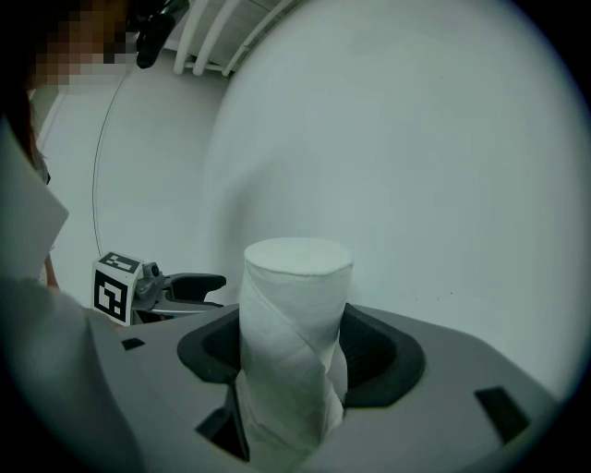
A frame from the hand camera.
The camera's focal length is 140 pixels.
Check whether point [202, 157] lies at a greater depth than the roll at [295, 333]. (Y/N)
Y

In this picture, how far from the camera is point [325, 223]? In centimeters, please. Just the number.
12.5

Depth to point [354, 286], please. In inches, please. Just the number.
4.1

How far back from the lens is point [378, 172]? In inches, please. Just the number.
3.6

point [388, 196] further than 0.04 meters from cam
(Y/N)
Y

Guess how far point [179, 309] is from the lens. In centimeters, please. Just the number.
13.2

